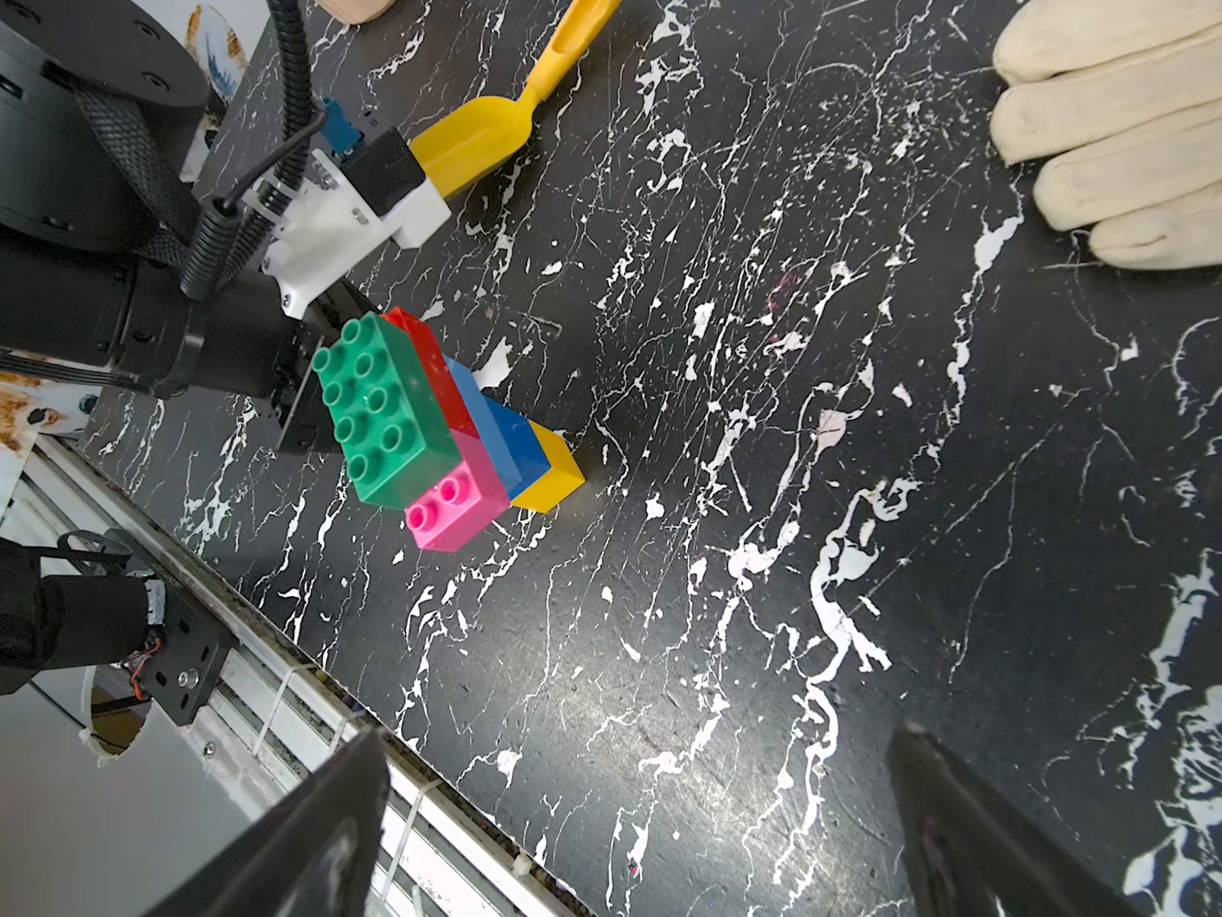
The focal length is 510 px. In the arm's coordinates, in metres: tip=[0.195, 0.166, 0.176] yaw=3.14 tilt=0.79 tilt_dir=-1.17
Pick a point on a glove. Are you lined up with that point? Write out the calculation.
Glove: pixel (1200, 133)
Spot straight below the gripper: (776, 662)
Error right in the picture ≈ 0.185 m
Error up in the picture ≈ 0.202 m
Picture right, in the arm's axes = (cos(yaw), sin(yaw)) = (cos(3.14), sin(3.14)) = (-1.000, 0.002)
Picture up, in the arm's axes = (-sin(yaw), cos(yaw)) = (-0.002, -1.000)
Move = error right × picture right + error up × picture up = 0.185 × (-1.000, 0.002) + 0.202 × (-0.002, -1.000) = (-0.185, -0.202) m
New position = tip + move = (0.195, 0.166) + (-0.185, -0.202) = (0.010, -0.036) m
Length of the move = √((-0.185)² + (-0.202)²) = 0.274 m
Lined up (within 0.02 m)? 0.274 ≥ 0.02, so no
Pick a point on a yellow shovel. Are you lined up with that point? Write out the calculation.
Yellow shovel: pixel (486, 133)
Spot straight below the gripper: (776, 662)
Error right in the picture ≈ -0.176 m
Error up in the picture ≈ 0.321 m
Picture right, in the arm's axes = (cos(yaw), sin(yaw)) = (cos(3.14), sin(3.14)) = (-1.000, 0.002)
Picture up, in the arm's axes = (-sin(yaw), cos(yaw)) = (-0.002, -1.000)
Move = error right × picture right + error up × picture up = -0.176 × (-1.000, 0.002) + 0.321 × (-0.002, -1.000) = (0.175, -0.321) m
New position = tip + move = (0.195, 0.166) + (0.175, -0.321) = (0.370, -0.155) m
Length of the move = √(0.175² + (-0.321)²) = 0.366 m
Lined up (within 0.02 m)? 0.366 ≥ 0.02, so no
